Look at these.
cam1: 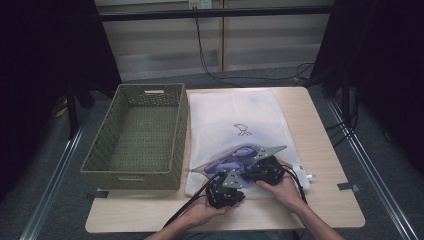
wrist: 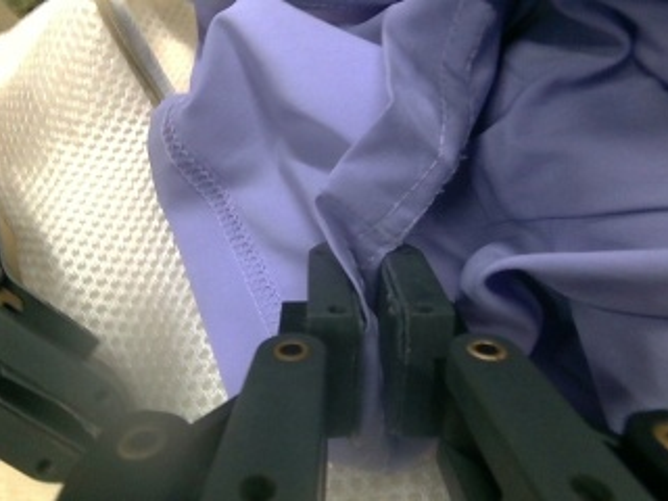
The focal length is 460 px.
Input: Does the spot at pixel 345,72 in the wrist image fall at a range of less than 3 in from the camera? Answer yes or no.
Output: no
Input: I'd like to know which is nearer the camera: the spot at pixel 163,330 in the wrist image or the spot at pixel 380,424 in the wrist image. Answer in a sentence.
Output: Between the spot at pixel 163,330 in the wrist image and the spot at pixel 380,424 in the wrist image, the one more in the foreground is the spot at pixel 380,424 in the wrist image.
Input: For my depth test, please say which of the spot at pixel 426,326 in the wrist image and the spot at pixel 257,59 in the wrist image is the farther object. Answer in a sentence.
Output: Looking at the spot at pixel 426,326 in the wrist image and the spot at pixel 257,59 in the wrist image, the one further back is the spot at pixel 257,59 in the wrist image.
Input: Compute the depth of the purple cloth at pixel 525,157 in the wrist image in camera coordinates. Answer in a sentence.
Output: From where the picture was taken, the purple cloth at pixel 525,157 in the wrist image is about 3.4 in away.
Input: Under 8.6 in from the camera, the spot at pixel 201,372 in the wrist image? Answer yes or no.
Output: yes
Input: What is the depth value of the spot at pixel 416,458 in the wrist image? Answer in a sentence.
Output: The range from the camera to the spot at pixel 416,458 in the wrist image is 3.4 in.
